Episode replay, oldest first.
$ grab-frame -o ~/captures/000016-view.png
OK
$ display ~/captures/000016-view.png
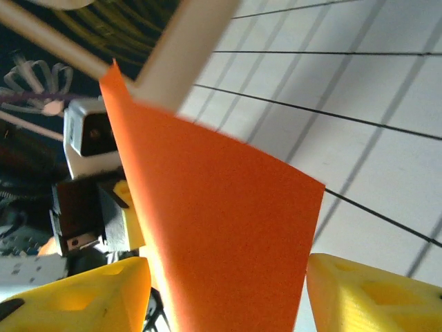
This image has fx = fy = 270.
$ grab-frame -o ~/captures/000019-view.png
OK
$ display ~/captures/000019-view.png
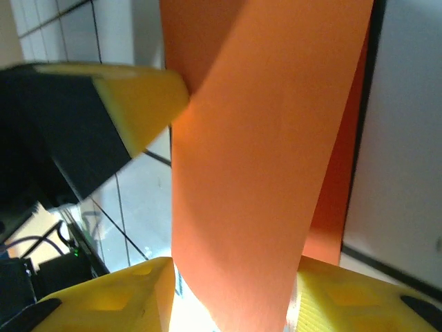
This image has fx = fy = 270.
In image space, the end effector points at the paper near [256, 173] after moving up.
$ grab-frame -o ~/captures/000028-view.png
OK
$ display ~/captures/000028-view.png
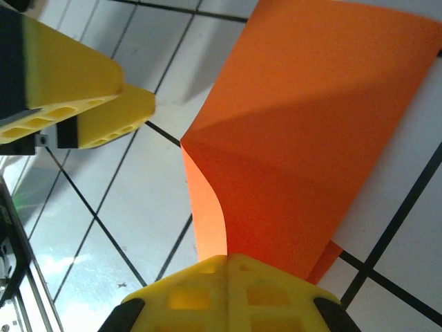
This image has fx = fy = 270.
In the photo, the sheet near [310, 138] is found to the right of the gripper.
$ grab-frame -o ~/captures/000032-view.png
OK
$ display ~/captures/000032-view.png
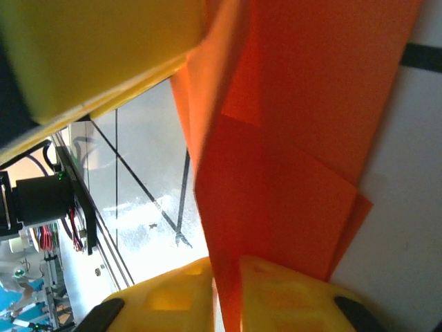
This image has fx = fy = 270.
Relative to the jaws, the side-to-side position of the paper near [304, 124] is 0.02m right.
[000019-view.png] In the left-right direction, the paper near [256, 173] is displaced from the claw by 0.01m right.
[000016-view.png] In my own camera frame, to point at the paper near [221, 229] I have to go up.
